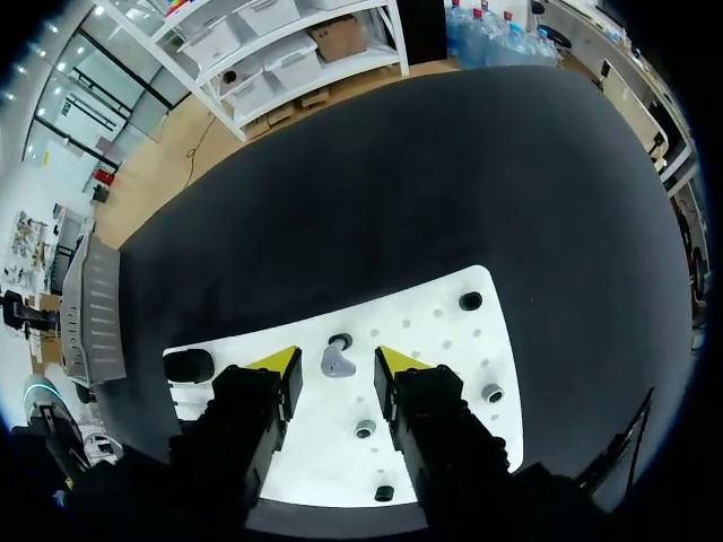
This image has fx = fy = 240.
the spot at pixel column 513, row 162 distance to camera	5.7 in
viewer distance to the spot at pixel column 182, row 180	59.3 in
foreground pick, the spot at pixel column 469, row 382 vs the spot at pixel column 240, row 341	The spot at pixel column 469, row 382
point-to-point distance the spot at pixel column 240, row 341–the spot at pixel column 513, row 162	10.2 in
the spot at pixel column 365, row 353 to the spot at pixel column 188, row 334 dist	6.9 in
